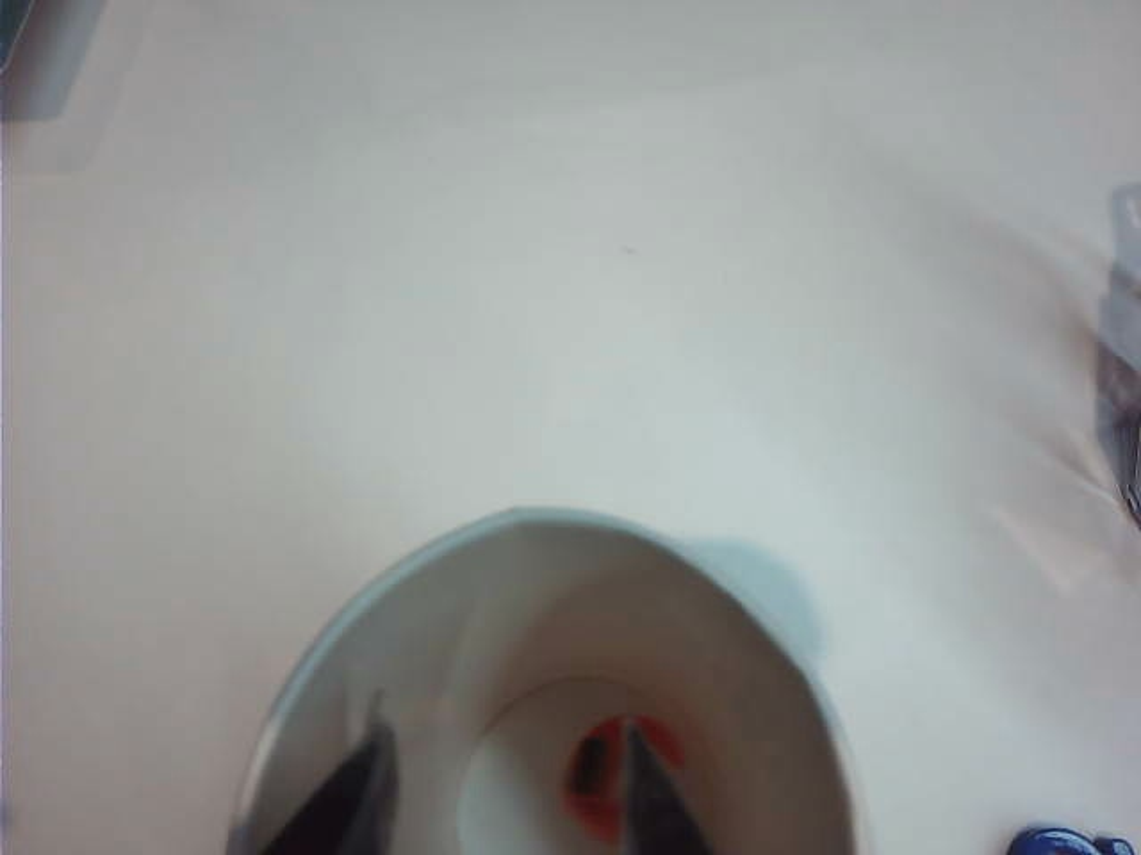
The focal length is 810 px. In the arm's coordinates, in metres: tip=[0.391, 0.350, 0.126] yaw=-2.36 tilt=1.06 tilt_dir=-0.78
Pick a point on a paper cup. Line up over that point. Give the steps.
Paper cup: pixel (532, 627)
Going straight down, the gripper lands at: (548, 799)
Offset right in the image ~ -0.002 m
Offset up in the image ~ 0.024 m
Image right, in the arm's axes = (cos(yaw), sin(yaw)) = (cos(-2.36), sin(-2.36)) = (-0.710, -0.704)
Image up, in the arm's axes = (-sin(yaw), cos(yaw)) = (0.704, -0.710)
Move = offset right * image right + offset up * image up = -0.002 * (-0.710, -0.704) + 0.024 * (0.704, -0.710) = (0.018, -0.016) m
Goal = tip + move = (0.391, 0.350) + (0.018, -0.016) = (0.409, 0.334) m
Distance to move = sqrt(0.018**2 + (-0.016)**2) = 0.024 m
Lined up before the move (within 0.02 m)? 0.024 >= 0.02, so no
